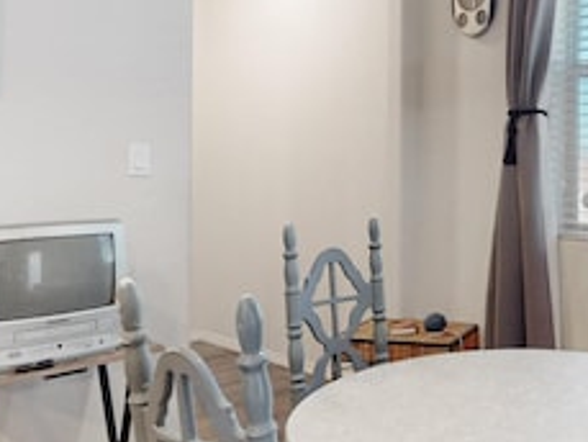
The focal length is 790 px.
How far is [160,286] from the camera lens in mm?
3140

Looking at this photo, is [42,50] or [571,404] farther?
[42,50]

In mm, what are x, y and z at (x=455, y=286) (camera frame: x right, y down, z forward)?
(808, 323, 3869)

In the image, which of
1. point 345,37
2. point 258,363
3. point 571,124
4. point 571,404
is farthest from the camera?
point 345,37

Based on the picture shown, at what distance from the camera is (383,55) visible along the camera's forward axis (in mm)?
3960

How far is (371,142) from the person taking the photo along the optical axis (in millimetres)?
4098

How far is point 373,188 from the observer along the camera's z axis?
13.4 feet

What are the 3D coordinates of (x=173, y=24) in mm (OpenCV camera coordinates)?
(-433, -747, 3087)

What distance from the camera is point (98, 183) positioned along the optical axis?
9.72 ft

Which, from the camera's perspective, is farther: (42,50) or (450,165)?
(450,165)

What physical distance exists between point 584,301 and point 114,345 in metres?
1.85

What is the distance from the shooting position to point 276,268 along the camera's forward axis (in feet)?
15.7

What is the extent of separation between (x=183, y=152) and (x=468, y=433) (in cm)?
186

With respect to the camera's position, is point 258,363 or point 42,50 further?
point 42,50

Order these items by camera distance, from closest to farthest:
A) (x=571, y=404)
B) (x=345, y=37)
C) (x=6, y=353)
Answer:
(x=571, y=404), (x=6, y=353), (x=345, y=37)

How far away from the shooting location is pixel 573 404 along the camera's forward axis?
1.74 m

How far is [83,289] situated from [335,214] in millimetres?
1983

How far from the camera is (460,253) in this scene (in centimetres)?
381

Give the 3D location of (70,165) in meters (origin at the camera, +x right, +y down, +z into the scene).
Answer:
(-0.72, -0.20, 2.89)

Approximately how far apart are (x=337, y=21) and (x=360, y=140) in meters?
0.67

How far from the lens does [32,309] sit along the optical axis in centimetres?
249

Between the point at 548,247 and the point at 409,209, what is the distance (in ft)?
2.85

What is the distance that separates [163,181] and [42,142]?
1.52 ft
